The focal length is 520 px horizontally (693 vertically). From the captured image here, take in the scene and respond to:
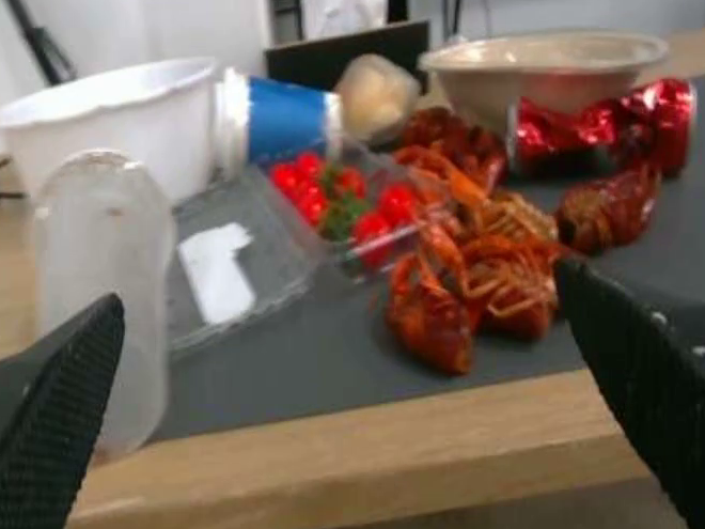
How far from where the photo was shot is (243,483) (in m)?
0.223

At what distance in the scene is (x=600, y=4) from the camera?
2978mm

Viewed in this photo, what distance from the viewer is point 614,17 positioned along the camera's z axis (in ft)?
9.763

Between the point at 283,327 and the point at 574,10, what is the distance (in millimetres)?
3125

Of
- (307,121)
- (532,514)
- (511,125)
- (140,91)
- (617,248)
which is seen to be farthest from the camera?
(532,514)

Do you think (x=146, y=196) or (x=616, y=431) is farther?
(x=146, y=196)

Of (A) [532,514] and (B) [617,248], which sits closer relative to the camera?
(B) [617,248]

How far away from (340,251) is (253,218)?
0.119 metres

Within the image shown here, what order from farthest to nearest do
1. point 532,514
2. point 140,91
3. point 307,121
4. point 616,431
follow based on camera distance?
point 532,514 > point 140,91 > point 307,121 > point 616,431

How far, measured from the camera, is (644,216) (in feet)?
1.149

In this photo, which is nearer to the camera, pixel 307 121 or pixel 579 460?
pixel 579 460

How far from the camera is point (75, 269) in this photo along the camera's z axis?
25.8cm

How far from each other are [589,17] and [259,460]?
3.196 m

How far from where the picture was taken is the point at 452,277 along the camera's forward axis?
30.5 centimetres

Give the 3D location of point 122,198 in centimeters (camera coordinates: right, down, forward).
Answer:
(-12.8, -2.8, 27.8)

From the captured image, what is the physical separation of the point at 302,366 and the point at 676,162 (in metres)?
0.317

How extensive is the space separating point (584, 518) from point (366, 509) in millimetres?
1101

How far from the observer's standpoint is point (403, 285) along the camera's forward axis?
11.31 inches

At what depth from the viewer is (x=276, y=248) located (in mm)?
367

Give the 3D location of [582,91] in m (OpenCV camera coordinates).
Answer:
(0.182, -0.103, 0.433)

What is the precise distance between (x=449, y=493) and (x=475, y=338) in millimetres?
76

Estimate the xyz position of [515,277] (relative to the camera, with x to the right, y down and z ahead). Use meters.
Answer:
(0.083, 0.005, 0.278)

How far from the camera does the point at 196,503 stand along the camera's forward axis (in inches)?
8.58
